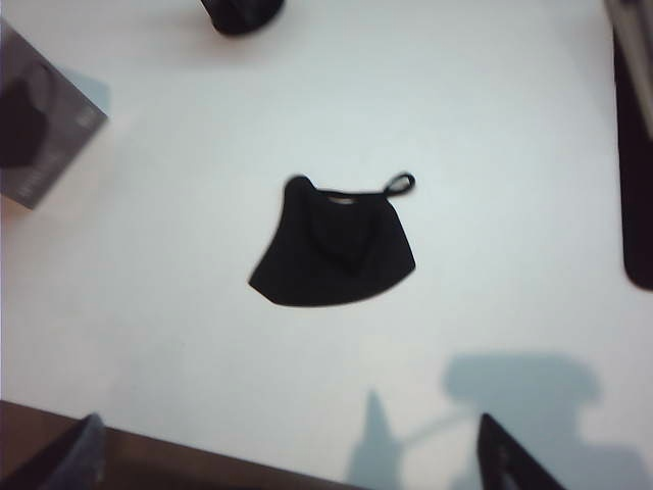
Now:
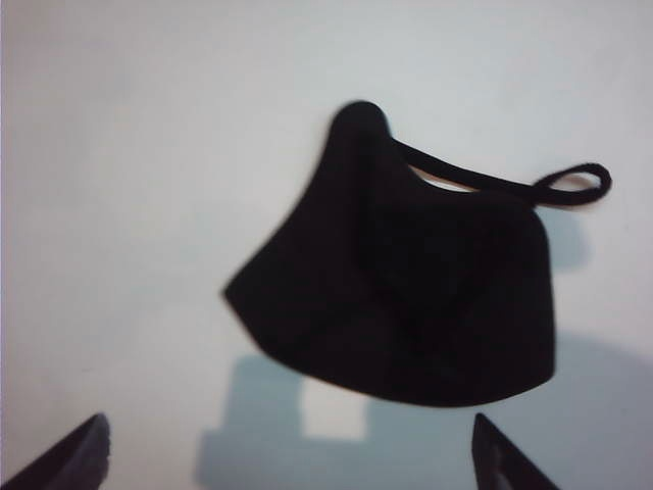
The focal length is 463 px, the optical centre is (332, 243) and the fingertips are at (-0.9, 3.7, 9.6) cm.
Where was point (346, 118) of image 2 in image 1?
[291, 185]
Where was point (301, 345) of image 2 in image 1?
[293, 293]
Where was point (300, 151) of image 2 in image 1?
[272, 206]
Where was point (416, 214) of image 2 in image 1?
[334, 217]
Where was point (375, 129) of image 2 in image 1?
[306, 185]
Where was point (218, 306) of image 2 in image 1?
[248, 290]
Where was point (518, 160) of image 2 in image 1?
[373, 181]
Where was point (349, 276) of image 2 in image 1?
[310, 254]
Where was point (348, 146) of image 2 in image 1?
[295, 196]
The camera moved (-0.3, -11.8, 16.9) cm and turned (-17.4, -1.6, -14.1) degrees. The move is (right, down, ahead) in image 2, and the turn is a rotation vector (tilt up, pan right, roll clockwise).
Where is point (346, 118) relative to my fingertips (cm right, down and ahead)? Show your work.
Same point in image 1: (291, 185)
Lens distortion: small
Corrected for the turn = (291, 185) rotated by (17.4, 1.6, 14.1) degrees = (336, 26)
Shift in y = 26 − 118 = -92 px
Pixels from centre = 26 − 243 = -217 px
Depth = (focal length × move down − pixels from centre × move ahead) / shift = (463 × (-11.8) − (-217) × 16.9) / (-92) = (-5463.4 − (-3667.3)) / (-92) = -1796.1 / (-92) = 19.5 cm
Right of the camera = (x − centre x) × depth / focal length = (346 − 332) × 19.5 / 463 = 0.6 cm
Down from the camera = (y − centre y) × depth / focal length = (118 − 243) × 19.5 / 463 = -5.3 cm
Offset = (right, down, depth) − fingertips = (0.6, -5.3, 19.5) − (-0.9, 3.7, 9.6) = (1.5, -9.0, 9.9) cm
Would the fingertips close on that exact spot? no
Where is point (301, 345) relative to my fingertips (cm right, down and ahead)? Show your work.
Same point in image 1: (293, 293)
Lens distortion: small
Corrected for the turn = (293, 293) rotated by (17.4, 1.6, 14.1) degrees = (312, 143)
Shift in y = 143 − 345 = -202 px
Pixels from centre = 143 − 243 = -100 px
Depth = (focal length × move down − pixels from centre × move ahead) / shift = (463 × (-11.8) − (-100) × 16.9) / (-202) = (-5463.4 − (-1690)) / (-202) = -3773.4 / (-202) = 18.7 cm
Right of the camera = (x − centre x) × depth / focal length = (301 − 332) × 18.7 / 463 = -1.3 cm
Down from the camera = (y − centre y) × depth / focal length = (345 − 243) × 18.7 / 463 = 4.1 cm
Offset = (right, down, depth) − fingertips = (-1.3, 4.1, 18.7) − (-0.9, 3.7, 9.6) = (-0.4, 0.4, 9.1) cm
Would the fingertips close on that exact spot? no
